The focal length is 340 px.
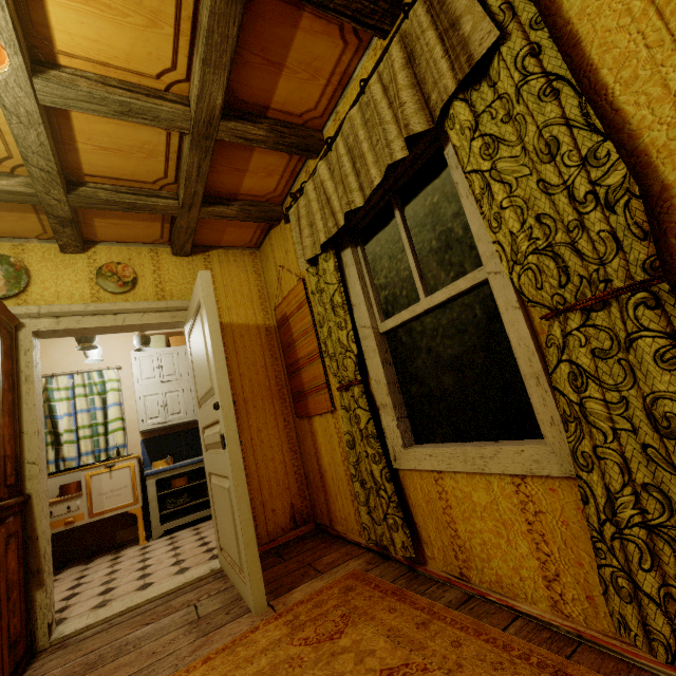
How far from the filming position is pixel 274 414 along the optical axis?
3299 millimetres

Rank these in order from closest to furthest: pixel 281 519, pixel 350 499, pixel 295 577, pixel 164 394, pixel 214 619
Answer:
pixel 214 619, pixel 295 577, pixel 350 499, pixel 281 519, pixel 164 394

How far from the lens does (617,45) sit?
39.0 inches

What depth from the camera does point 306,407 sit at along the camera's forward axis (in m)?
3.01

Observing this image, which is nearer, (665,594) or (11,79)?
(665,594)

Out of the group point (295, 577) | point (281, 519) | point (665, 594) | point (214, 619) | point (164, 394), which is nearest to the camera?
point (665, 594)

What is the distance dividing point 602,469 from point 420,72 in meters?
1.63

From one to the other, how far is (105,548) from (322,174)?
17.2 feet

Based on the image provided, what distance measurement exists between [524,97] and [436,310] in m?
0.94

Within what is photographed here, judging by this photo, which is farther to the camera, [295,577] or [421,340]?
[295,577]

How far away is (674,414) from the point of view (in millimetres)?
869

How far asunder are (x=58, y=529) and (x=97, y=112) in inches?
170

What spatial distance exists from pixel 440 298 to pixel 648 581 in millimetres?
1216

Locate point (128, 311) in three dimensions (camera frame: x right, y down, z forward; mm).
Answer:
(-1805, -232, 2910)

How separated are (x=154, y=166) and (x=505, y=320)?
2.47m

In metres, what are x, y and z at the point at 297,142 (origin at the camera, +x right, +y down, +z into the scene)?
(-0.28, -1.33, 2.30)

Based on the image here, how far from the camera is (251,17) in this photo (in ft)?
5.39

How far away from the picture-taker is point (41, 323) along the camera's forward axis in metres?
2.61

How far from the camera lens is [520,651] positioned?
1241 mm

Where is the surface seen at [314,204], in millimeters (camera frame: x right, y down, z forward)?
(-157, -884, 2236)

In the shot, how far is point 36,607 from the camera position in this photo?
85.4 inches

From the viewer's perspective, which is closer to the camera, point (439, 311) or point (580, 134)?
point (580, 134)

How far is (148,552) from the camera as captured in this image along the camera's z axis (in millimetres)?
3697
